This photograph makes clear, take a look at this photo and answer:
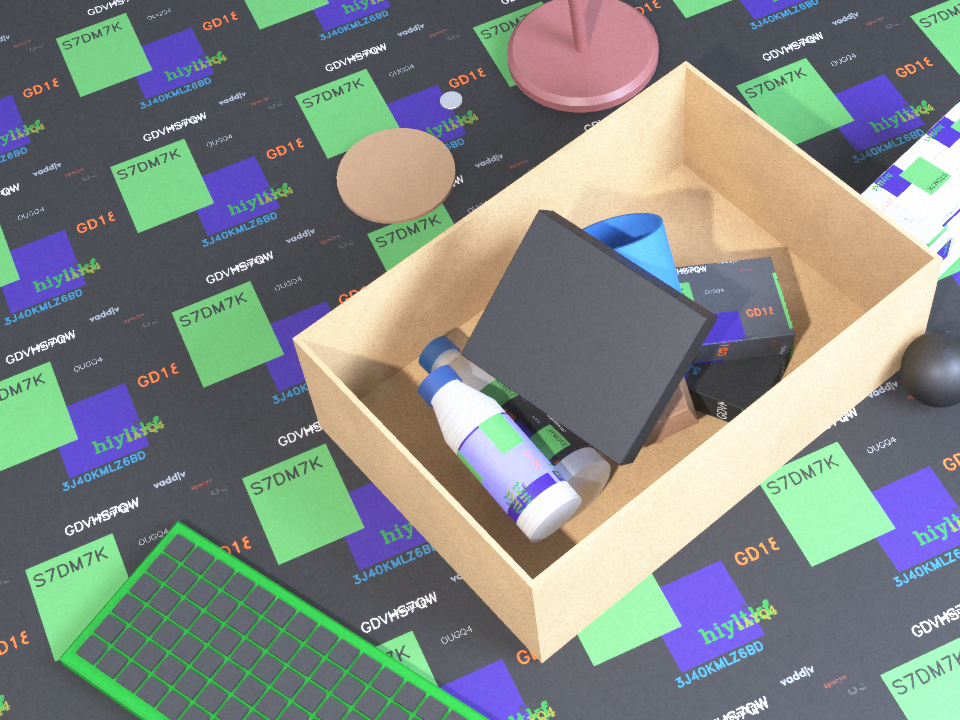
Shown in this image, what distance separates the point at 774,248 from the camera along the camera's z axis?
1.35 metres

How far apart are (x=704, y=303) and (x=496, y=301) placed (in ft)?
0.56

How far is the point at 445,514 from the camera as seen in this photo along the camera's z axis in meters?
1.14

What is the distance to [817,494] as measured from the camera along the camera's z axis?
4.028ft

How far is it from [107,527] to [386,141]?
0.41 m

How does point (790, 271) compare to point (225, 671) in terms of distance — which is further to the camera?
point (790, 271)

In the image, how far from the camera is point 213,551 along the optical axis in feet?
4.03

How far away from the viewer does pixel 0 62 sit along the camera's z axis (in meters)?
1.54

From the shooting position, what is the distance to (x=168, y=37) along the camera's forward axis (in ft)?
5.04

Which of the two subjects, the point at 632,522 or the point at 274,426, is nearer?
the point at 632,522

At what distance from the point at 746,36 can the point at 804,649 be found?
575mm

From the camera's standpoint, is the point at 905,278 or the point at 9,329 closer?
the point at 905,278

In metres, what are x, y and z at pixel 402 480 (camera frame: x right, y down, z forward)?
(-0.054, 0.084, 1.183)

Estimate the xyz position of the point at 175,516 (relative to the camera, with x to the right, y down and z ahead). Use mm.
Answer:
(-227, 117, 1262)

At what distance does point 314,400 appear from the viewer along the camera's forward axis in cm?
125.7

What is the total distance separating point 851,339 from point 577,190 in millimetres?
261

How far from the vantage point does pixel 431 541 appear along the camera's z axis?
1.22 meters

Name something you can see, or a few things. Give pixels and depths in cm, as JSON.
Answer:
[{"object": "coin", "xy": [451, 100], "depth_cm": 146.3}, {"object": "ball", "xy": [933, 369], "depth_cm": 121.8}]
